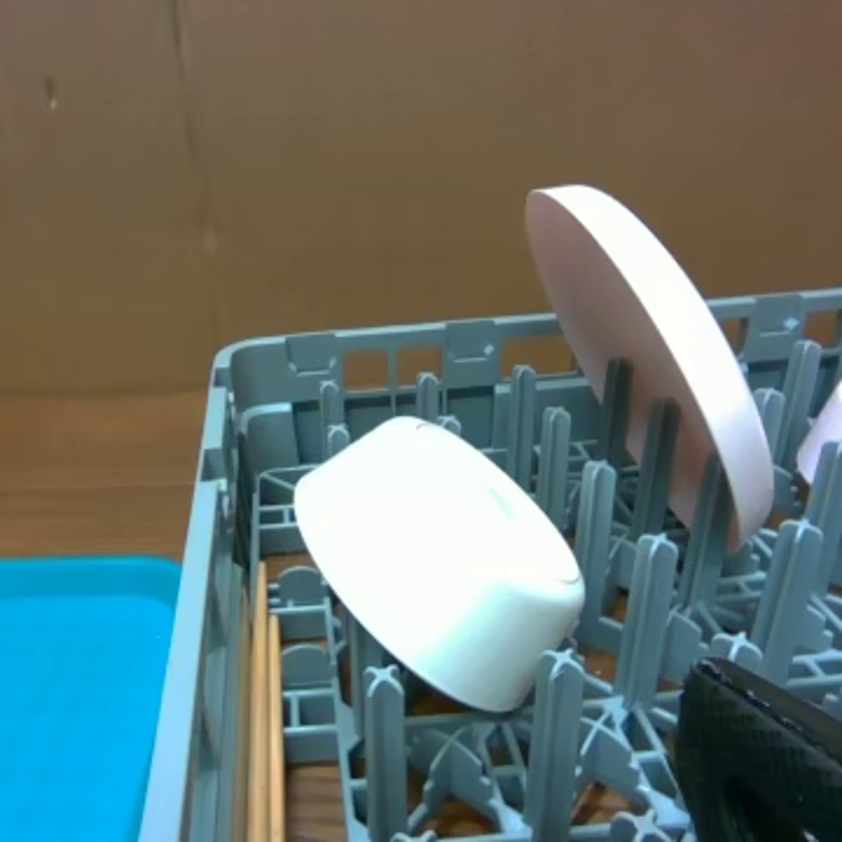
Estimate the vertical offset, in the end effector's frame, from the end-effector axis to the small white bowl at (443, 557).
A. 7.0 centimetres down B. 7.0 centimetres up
A
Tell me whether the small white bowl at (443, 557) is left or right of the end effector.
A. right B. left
A
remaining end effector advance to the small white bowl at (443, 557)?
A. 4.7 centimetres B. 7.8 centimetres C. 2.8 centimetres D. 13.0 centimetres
D
